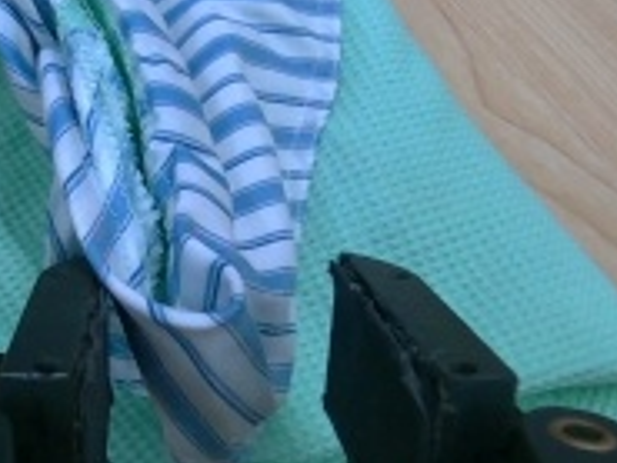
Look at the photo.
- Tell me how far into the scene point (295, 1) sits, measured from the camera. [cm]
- About 16.9 cm.
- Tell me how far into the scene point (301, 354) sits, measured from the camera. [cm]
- About 14.8 cm.
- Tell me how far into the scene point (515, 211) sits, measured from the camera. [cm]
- About 16.5 cm.
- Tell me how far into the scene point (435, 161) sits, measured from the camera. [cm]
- About 16.8 cm.
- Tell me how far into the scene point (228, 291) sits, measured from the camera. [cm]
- About 8.9 cm.
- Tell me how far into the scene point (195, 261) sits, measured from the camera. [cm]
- About 8.8 cm.
